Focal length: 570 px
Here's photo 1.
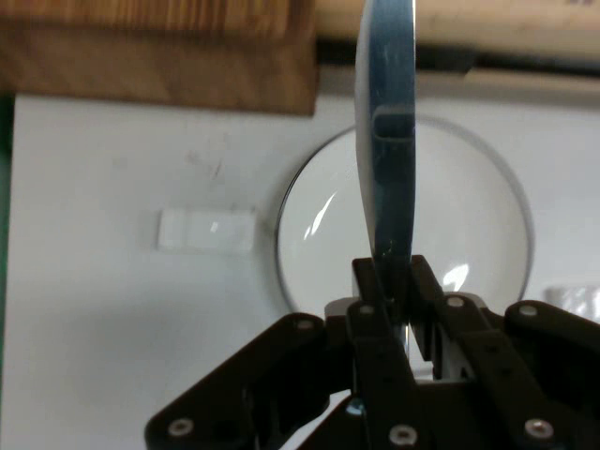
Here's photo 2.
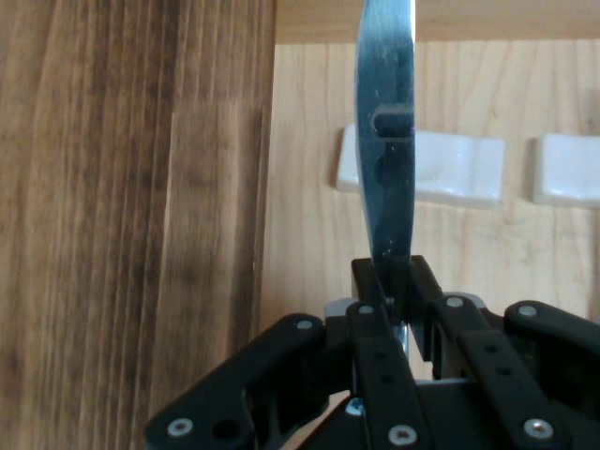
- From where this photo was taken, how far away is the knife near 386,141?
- 6.7 inches
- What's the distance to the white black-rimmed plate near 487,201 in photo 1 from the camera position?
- 17.5 inches
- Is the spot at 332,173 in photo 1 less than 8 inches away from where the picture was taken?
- no
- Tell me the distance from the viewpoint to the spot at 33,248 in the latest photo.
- 12.1 inches
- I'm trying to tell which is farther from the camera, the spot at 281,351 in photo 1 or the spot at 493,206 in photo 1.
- the spot at 493,206 in photo 1
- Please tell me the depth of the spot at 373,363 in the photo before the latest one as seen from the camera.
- 4.6 inches
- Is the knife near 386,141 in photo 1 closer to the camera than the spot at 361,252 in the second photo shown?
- yes
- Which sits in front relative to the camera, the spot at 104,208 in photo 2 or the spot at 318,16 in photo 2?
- the spot at 104,208 in photo 2
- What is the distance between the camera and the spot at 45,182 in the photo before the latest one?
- 18.1 inches
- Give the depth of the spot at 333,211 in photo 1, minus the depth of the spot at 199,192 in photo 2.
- 5.6 inches
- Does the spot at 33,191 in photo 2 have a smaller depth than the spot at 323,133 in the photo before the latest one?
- yes
